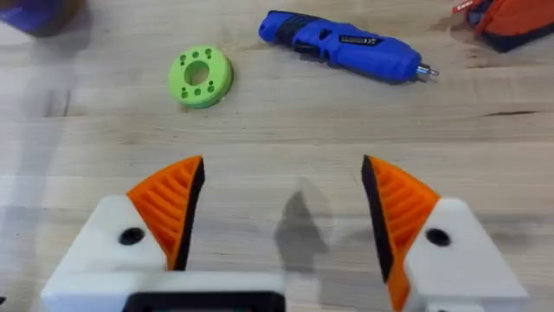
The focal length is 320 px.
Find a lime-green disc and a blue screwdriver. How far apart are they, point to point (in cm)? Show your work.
Lime-green disc: pixel (201, 70), depth: about 45.0 cm
Blue screwdriver: pixel (376, 55), depth: about 36.3 cm
Offset across the image: about 22.2 cm
Depth offset = 45.0 - 36.3 = 8.7 cm
Straight-line distance = sqrt(offset across the image^2 + depth offset^2) = sqrt(22.2^2 + 8.7^2) = 23.8 cm
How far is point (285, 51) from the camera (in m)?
0.435
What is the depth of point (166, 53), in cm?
47.5
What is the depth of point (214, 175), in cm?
41.1
